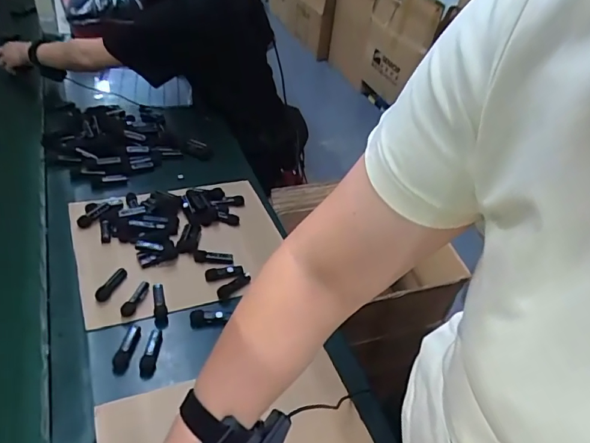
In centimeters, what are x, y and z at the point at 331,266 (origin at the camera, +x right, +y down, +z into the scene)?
(2.8, 3.5, 35.9)

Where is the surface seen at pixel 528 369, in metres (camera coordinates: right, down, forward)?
(0.125, 0.079, 0.248)

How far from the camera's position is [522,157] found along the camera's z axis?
0.226 metres

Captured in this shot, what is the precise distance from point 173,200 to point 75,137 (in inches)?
11.65

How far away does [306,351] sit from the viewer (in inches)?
15.46

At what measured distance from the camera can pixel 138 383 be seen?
61.9cm

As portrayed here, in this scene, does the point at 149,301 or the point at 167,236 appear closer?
the point at 149,301

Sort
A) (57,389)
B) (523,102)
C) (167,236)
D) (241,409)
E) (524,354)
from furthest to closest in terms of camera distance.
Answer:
1. (167,236)
2. (57,389)
3. (241,409)
4. (524,354)
5. (523,102)

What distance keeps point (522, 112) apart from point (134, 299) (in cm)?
61.3

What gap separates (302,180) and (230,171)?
319 mm

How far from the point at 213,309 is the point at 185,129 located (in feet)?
1.726

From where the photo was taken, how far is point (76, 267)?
0.741 m

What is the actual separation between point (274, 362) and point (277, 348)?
0.013 m

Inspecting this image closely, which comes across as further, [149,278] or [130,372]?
[149,278]

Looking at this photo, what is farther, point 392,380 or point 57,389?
point 392,380

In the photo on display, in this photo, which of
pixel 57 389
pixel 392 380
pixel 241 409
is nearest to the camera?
pixel 241 409

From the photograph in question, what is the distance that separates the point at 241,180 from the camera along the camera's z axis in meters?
0.977

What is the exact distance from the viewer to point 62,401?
575mm

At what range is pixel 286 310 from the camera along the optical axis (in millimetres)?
368

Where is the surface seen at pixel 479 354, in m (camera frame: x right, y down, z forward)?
(0.114, 0.082, 0.287)

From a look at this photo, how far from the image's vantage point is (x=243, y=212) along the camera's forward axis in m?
0.891

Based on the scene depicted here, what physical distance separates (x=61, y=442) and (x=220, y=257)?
0.347 m

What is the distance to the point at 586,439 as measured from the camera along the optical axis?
22.5 centimetres
